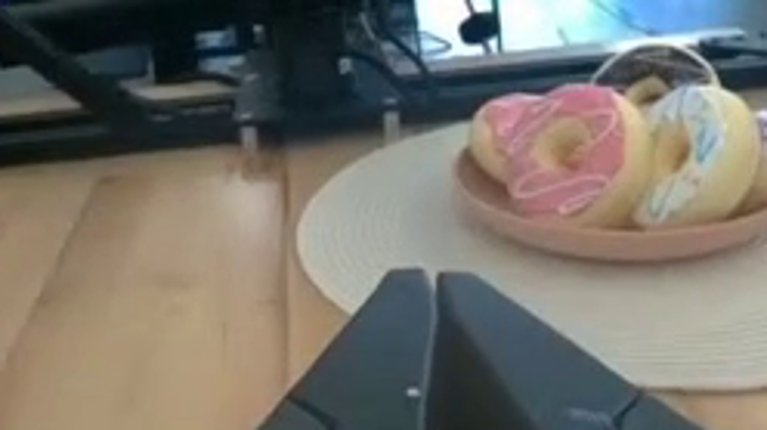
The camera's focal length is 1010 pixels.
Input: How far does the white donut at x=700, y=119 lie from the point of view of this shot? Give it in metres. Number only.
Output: 0.511
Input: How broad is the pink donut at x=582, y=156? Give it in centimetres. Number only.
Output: 7.9
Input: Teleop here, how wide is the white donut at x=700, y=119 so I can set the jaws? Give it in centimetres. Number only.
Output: 5.1
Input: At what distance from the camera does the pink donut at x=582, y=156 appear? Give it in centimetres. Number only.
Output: 53.9
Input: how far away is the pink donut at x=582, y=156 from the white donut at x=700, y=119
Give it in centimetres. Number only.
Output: 6.3
